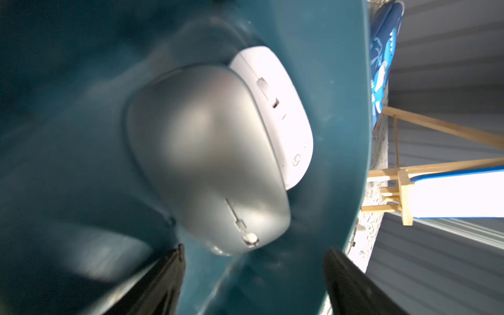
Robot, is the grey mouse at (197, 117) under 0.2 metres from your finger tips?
yep
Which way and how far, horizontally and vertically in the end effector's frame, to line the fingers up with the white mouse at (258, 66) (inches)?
0.1 inches to the right, 3.4 inches up.
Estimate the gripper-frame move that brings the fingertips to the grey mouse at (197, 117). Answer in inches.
0.8 inches to the left, 2.8 inches up, 0.2 inches forward.
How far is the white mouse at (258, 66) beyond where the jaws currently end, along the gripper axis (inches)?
Approx. 1.9 inches.
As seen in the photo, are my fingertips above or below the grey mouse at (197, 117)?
Below.
